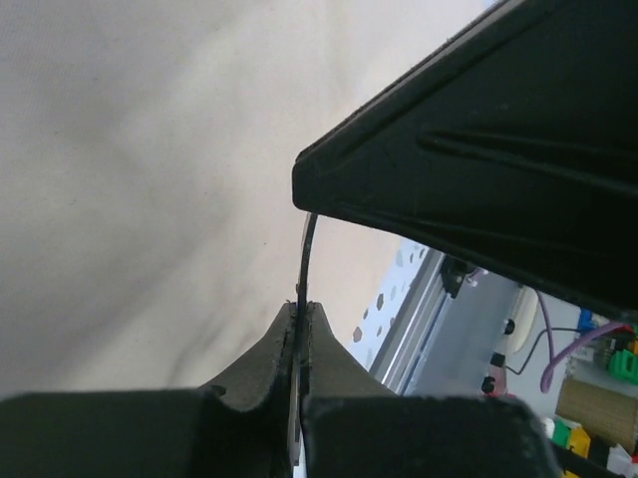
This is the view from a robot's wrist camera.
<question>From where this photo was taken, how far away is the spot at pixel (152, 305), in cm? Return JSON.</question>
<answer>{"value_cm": 15.8}</answer>
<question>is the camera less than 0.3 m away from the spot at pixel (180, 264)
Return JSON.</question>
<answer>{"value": true}</answer>
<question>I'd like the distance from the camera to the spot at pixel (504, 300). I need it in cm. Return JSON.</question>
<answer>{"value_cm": 82.9}</answer>
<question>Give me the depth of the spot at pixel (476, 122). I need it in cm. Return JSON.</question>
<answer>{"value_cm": 7.1}</answer>
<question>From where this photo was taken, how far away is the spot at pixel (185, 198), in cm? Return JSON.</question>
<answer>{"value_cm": 16.0}</answer>
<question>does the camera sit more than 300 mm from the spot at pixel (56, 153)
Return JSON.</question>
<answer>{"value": false}</answer>
